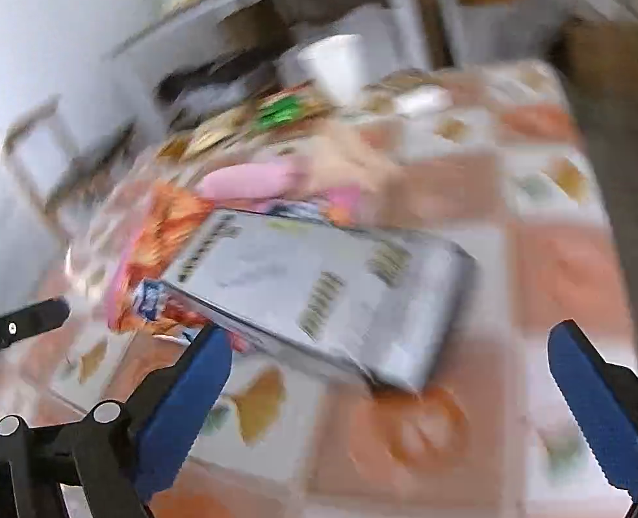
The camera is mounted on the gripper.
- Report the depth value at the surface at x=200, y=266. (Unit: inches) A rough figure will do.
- Approximately 11 inches.
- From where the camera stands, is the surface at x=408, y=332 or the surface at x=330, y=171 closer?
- The surface at x=408, y=332.
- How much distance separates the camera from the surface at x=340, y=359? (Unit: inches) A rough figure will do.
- Approximately 8 inches.
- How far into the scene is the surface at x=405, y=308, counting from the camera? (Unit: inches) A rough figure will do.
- Approximately 8 inches.
